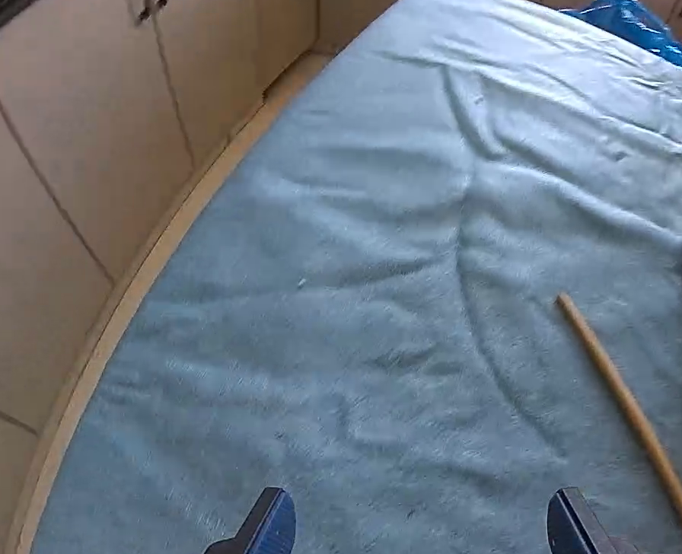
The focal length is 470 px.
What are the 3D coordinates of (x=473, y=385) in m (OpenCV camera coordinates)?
(0.063, 0.051, 0.213)

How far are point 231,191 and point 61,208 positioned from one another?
0.730 m

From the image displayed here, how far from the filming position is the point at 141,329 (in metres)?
0.231

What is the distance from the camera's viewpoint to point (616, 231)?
0.268 m

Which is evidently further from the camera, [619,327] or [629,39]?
[629,39]

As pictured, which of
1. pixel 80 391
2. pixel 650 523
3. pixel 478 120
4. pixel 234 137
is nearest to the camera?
pixel 650 523

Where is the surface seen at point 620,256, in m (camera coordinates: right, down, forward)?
(0.173, -0.020, 0.257)

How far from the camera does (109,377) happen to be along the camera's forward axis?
21.7cm

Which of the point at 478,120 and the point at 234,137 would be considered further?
the point at 234,137

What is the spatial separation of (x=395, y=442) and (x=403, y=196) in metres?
0.146

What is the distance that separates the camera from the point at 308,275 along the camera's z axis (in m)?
0.246

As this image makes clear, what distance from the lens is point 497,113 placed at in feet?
1.076

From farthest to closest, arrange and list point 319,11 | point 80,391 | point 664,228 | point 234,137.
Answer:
point 319,11
point 234,137
point 80,391
point 664,228

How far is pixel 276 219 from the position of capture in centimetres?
26.6

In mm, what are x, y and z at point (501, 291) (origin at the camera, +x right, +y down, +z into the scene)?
(85, 7, 241)

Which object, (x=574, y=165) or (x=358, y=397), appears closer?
(x=358, y=397)

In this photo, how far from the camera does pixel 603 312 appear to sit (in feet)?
0.771

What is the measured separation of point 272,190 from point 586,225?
196 mm

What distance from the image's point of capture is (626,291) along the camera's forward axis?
0.243 metres

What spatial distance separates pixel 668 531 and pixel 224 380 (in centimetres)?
23.6

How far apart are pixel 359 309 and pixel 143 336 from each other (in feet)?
0.373

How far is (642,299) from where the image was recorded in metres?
0.241

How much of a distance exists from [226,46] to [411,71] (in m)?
0.992
